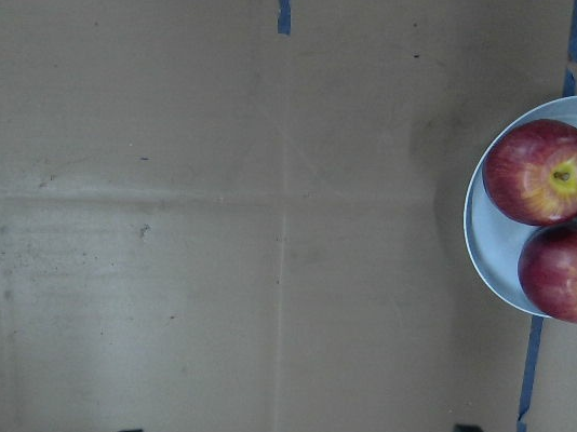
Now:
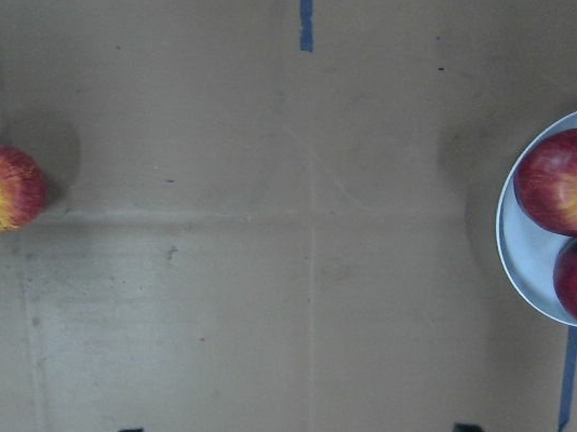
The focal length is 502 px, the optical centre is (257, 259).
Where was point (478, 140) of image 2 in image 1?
[450, 129]
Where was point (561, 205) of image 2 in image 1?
[524, 194]
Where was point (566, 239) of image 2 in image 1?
[532, 229]
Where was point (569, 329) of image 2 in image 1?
[533, 319]
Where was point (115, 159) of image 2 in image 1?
[90, 135]
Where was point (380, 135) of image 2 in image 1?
[354, 120]
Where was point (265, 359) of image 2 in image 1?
[234, 338]
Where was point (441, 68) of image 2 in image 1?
[416, 55]
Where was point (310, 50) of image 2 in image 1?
[287, 33]
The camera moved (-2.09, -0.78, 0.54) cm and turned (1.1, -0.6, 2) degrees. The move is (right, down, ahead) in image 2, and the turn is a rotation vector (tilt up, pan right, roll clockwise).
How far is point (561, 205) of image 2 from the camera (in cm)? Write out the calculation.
In image 1: (524, 194)
Lens distortion: small
Corrected for the turn = (524, 194) rotated by (-1.1, 0.6, -2) degrees = (528, 194)
Parallax in x = 528 − 561 = -33 px
Pixels from centre = 528 − 257 = 271 px
Depth = (focal length × move right − pixels from centre × move ahead) / parallax = (502 × (-2.09) − 271 × 0.54) / (-33) = (-1049.18 − 146.34) / (-33) = -1195.52 / (-33) = 36.2 cm
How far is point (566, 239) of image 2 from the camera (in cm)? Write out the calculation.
In image 1: (532, 229)
Lens distortion: small
Corrected for the turn = (532, 229) rotated by (-1.1, 0.6, -2) degrees = (537, 229)
Parallax in x = 537 − 566 = -29 px
Pixels from centre = 537 − 257 = 280 px
Depth = (focal length × move right − pixels from centre × move ahead) / parallax = (502 × (-2.09) − 280 × 0.54) / (-29) = (-1049.18 − 151.2) / (-29) = -1200.38 / (-29) = 41.4 cm
